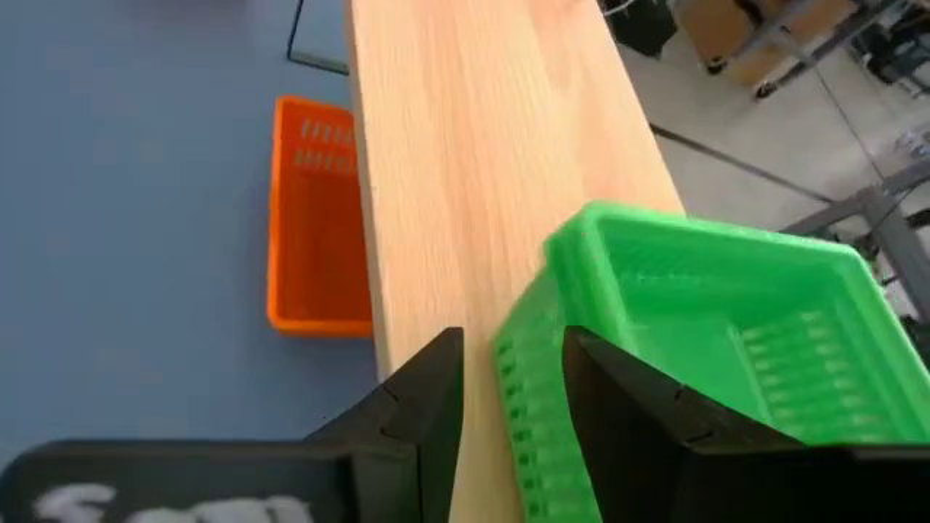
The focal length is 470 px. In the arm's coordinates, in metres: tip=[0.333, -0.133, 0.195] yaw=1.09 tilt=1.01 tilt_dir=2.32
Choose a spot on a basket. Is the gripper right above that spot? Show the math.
Basket: at (317, 273)
Where the gripper would land: (315, 471)
Error right in the image: about -0.022 m
Error up in the image: about 0.119 m
Image right, in the arm's axes = (cos(yaw), sin(yaw)) = (cos(1.09), sin(1.09)) = (0.462, 0.887)
Image up, in the arm's axes = (-sin(yaw), cos(yaw)) = (-0.887, 0.462)
Move = error right * image right + error up * image up = -0.022 * (0.462, 0.887) + 0.119 * (-0.887, 0.462) = (-0.116, 0.035) m
Goal = tip + move = (0.333, -0.133) + (-0.116, 0.035) = (0.217, -0.098) m
Length of the move = sqrt((-0.116)^2 + 0.035^2) = 0.121 m
Lined up (within 0.02 m)? 0.121 >= 0.02, so no
